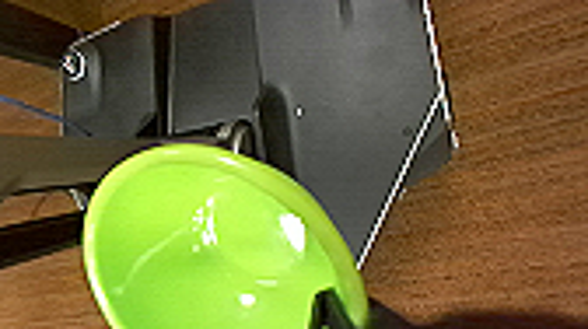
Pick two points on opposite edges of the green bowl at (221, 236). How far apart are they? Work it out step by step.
Physical size ~ 11.4 cm
Edges: (82, 236), (337, 236)
Size in the image = 337 - 82 = 255 px
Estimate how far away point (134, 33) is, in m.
0.556
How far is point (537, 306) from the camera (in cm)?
61.1
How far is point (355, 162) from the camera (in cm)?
39.9
